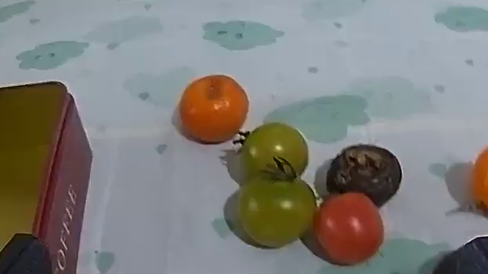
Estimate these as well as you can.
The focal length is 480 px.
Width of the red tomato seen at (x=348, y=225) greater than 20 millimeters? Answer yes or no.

Yes

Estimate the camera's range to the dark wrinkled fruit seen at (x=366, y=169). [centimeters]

Roughly 23.6 centimeters

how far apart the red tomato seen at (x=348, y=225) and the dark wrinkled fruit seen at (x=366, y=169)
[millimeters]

Roughly 38 millimeters

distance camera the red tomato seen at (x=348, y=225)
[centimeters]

Roughly 20.8 centimeters

